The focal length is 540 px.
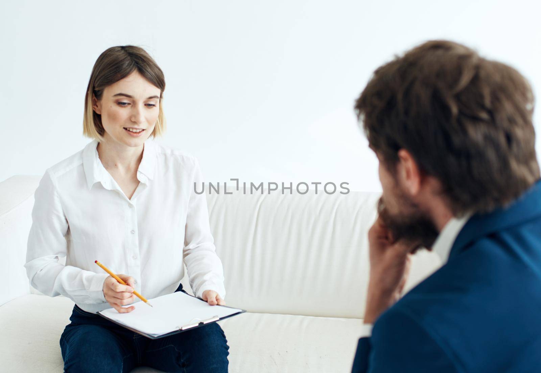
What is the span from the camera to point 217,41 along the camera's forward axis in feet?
9.25

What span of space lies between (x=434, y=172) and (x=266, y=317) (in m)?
1.29

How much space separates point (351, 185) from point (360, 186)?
5cm

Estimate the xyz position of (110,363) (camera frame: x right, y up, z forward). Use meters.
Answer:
(-0.40, -0.44, 1.35)

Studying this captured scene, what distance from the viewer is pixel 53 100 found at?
123 inches

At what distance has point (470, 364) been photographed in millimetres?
639

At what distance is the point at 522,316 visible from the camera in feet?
2.14

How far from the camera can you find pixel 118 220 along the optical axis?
5.00 feet

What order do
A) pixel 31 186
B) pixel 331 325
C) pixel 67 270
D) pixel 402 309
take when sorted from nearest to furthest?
pixel 402 309, pixel 67 270, pixel 331 325, pixel 31 186

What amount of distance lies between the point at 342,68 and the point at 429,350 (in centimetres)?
222

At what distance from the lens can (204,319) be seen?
4.32 ft

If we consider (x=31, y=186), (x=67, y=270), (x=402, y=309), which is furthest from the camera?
(x=31, y=186)

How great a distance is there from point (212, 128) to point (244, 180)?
336mm

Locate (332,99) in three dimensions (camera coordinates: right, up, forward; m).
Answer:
(0.32, 0.45, 2.74)

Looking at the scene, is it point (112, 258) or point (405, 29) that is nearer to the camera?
point (112, 258)

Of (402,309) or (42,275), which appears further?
(42,275)

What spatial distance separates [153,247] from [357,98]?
891mm

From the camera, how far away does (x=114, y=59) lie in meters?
1.46

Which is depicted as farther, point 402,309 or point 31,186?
point 31,186

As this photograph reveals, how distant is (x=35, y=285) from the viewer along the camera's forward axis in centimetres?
148

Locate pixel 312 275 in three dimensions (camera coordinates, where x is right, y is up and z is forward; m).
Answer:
(0.16, -0.33, 1.99)

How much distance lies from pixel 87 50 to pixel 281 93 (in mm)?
1156

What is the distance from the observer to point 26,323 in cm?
181
